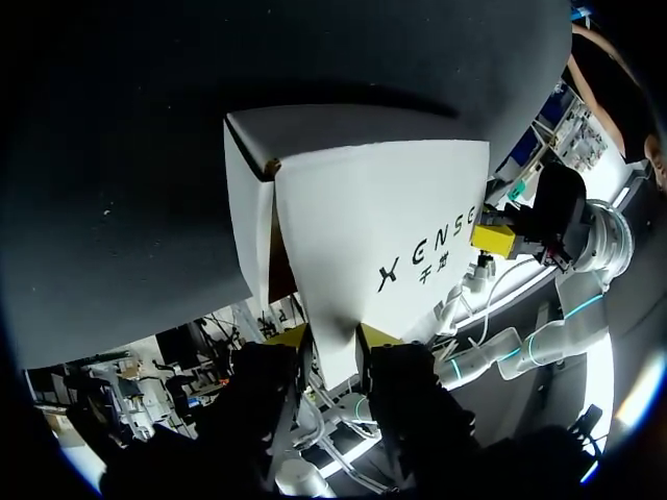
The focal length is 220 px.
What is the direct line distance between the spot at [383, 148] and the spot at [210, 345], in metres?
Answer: Just about 1.621 m.
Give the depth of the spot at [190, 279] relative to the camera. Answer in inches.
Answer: It's roughly 5.8 in from the lens.
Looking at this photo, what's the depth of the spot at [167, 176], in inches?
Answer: Around 3.0 in.
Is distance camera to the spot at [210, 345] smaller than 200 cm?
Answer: yes
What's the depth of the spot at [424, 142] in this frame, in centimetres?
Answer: The spot at [424, 142] sits about 9.1 cm away.
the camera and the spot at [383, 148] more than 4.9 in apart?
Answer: no
